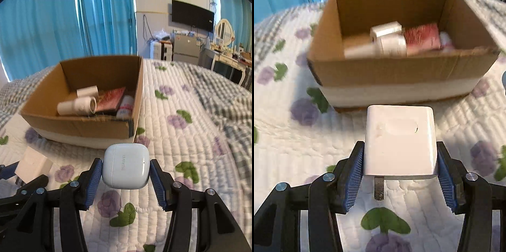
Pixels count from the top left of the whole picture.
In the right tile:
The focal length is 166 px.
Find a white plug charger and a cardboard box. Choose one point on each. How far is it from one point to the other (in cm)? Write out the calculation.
White plug charger: at (400, 139), depth ≈ 9.6 cm
Cardboard box: at (400, 77), depth ≈ 17.8 cm
Difference across the image ≈ 4.9 cm
Depth difference = 17.8 − 9.6 = 8.2 cm
Total distance = √(difference across the image² + depth difference²) = √(4.9² + 8.2²) = 9.6 cm
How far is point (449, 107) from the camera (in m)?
0.249
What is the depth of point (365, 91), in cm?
19.3
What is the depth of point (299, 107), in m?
0.207
